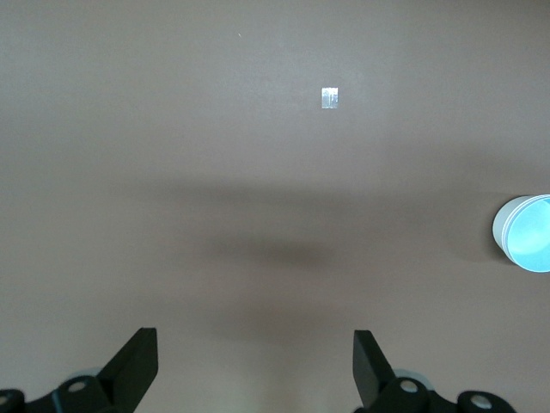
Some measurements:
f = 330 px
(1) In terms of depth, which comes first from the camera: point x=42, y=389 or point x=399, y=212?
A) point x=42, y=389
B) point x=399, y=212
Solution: B) point x=399, y=212
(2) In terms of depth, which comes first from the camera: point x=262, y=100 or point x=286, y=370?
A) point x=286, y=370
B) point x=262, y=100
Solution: B) point x=262, y=100
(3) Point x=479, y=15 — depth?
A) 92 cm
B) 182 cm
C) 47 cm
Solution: C) 47 cm
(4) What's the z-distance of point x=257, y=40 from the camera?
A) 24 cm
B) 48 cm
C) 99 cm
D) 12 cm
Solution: B) 48 cm
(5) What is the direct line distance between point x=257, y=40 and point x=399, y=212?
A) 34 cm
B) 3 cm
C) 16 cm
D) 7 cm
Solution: A) 34 cm
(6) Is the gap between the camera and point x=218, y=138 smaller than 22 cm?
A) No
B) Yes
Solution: A) No
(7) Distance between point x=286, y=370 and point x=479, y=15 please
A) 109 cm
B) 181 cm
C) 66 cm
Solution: C) 66 cm
